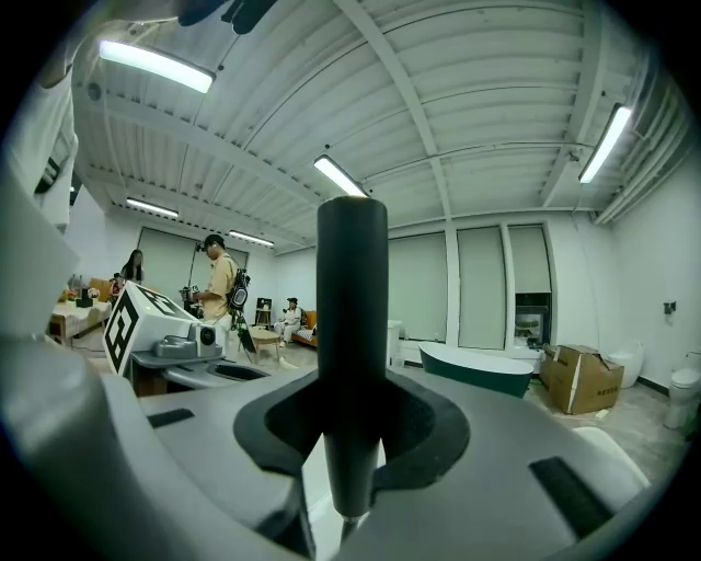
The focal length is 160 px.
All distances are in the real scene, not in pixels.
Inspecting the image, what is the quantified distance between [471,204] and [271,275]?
605.9 cm

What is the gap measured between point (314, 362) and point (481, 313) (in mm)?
3034

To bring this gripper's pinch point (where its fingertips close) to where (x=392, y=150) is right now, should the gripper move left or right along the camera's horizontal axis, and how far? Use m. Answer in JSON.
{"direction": "right", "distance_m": 0.486}

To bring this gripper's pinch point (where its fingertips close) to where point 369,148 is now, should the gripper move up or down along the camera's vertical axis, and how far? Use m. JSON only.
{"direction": "up", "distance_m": 1.627}

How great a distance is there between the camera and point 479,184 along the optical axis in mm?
1898

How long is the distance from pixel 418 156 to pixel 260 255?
545.2cm

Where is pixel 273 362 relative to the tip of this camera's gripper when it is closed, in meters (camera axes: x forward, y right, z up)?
(2.508, -1.422, -1.417)

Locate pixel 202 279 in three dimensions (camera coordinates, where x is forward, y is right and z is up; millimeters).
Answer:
(4024, -4637, 12)

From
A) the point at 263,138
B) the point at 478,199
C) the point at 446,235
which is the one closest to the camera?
the point at 263,138

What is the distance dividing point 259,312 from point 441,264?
529.8cm

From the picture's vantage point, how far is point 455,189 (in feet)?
6.991

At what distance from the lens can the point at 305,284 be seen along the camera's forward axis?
15.670 feet

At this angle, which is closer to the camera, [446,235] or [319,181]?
[319,181]

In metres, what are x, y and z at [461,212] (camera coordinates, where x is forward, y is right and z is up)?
(2.465, 1.907, 1.199)

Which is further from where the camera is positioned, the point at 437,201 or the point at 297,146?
the point at 437,201

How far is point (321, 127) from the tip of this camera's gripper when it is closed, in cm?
213.7

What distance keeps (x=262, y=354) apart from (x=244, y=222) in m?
2.904

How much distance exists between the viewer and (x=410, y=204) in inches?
107.57

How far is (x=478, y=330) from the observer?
233.5 cm

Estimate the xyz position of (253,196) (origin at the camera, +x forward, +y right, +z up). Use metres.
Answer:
(2.562, -1.819, 1.533)

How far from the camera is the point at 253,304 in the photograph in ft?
16.536

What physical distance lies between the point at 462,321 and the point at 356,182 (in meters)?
2.769

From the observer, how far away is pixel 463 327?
248.2cm

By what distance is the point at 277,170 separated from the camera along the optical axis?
195.2cm

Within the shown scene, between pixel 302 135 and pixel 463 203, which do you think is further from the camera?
pixel 463 203

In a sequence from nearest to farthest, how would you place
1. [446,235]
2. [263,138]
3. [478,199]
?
[263,138]
[478,199]
[446,235]

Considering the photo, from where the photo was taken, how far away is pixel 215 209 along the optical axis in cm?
269.0
